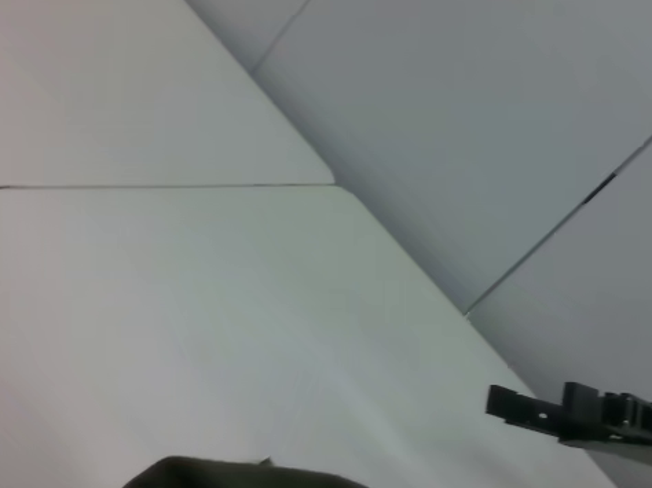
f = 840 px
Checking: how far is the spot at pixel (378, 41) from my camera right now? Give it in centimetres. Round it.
Roughly 96 centimetres.
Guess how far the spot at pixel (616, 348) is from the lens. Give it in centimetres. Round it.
Roughly 88 centimetres.
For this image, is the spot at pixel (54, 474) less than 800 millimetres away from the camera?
Yes.
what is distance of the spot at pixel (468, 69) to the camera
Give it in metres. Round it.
Roughly 0.91 metres.
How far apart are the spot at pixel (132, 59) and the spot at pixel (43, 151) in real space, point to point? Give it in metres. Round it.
Roughly 0.25 metres.
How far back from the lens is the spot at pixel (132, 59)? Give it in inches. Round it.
Roughly 32 inches.
